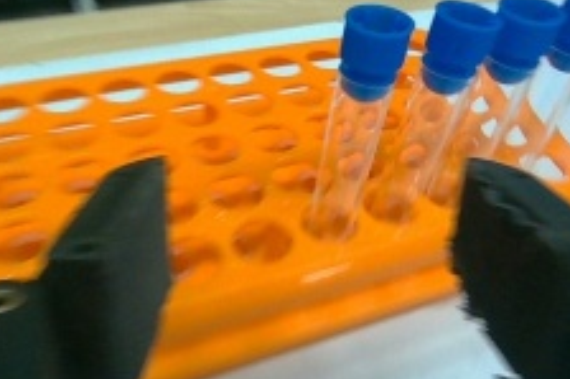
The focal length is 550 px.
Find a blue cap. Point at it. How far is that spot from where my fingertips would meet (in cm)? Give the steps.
Where the fingertips would meet: pixel (309, 218), depth ≈ 11.4 cm
Blue cap: pixel (380, 24), depth ≈ 14.0 cm
Ahead = object depth - fingertip depth = 14.0 - 11.4 = 2.6 cm
Right of the fingertips ≈ 2.0 cm
Down from the fingertips ≈ -4.7 cm
Distance = √(ahead² + right² + down²) = √(2.6² + 2.0² + (-4.7)²) = 5.7 cm
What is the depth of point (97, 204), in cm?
8.6
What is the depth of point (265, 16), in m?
0.425
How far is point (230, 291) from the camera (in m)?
0.154
